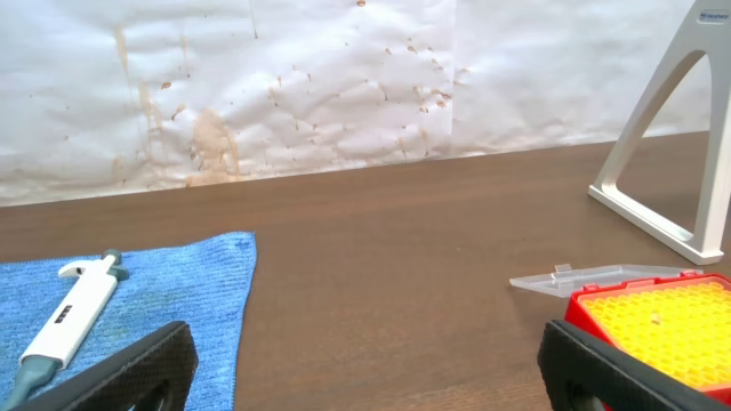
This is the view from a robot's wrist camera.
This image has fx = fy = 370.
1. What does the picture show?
A robot gripper's view of a brown tabletop with a pipette on a blue cloth, a red and yellow box with a clear lid, and a white stand in front of a stained white backdrop.
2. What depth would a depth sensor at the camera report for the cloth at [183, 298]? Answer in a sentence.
The camera is 356 mm from the cloth at [183, 298].
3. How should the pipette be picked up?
Grip it gently around its white body, without pressing the plunger.
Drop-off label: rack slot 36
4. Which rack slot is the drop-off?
The drop-off is rack slot 36.
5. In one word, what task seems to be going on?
Pipetting
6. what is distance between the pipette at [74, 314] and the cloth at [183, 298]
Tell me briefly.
Just about 87 mm.
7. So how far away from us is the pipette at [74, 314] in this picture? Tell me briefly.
About 321 mm from the camera.
